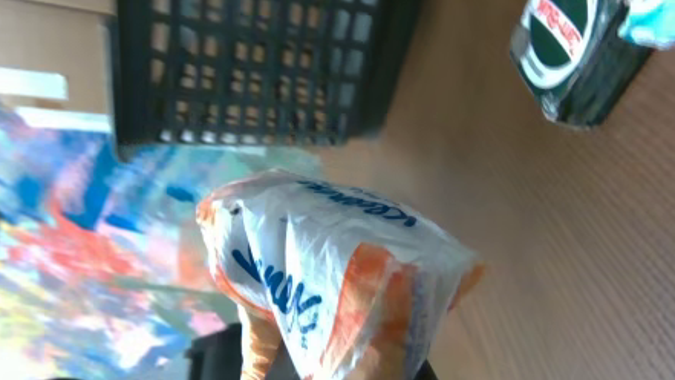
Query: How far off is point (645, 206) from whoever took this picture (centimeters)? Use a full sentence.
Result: Seen from the camera, point (645, 206) lies at a depth of 19.0 centimeters.
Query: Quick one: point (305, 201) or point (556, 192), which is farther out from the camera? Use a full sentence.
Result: Given point (556, 192) and point (305, 201), the farther one from the lens is point (556, 192).
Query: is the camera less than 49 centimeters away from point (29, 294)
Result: no
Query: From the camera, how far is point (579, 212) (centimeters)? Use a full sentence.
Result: Point (579, 212) lies at roughly 22.6 centimeters from the camera.
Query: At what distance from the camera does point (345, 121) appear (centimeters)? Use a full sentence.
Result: From the lens, point (345, 121) is about 54.4 centimeters away.
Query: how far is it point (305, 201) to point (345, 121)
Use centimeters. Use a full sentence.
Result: A straight line from point (305, 201) to point (345, 121) would be 47.2 centimeters long.
